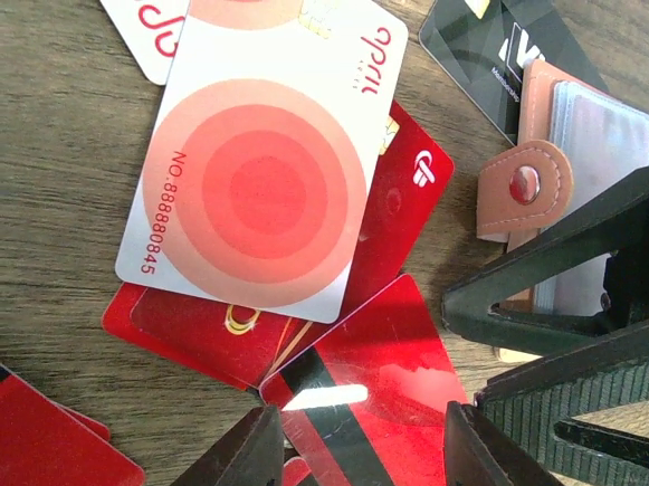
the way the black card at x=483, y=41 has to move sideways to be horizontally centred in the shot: left.
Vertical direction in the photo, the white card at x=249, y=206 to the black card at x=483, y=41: up.
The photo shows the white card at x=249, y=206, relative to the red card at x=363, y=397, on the left.
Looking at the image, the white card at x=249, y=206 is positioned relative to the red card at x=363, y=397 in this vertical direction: up.
